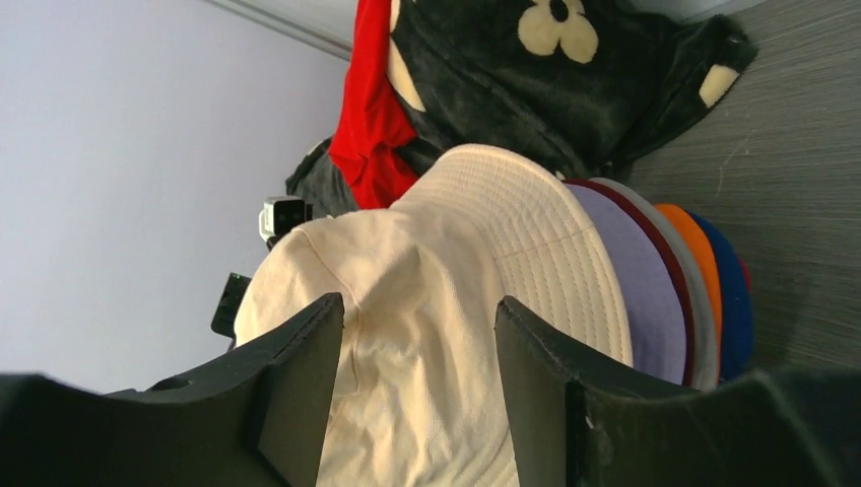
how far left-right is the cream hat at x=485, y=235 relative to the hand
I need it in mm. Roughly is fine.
right 36
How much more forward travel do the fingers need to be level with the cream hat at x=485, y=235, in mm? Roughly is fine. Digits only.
75
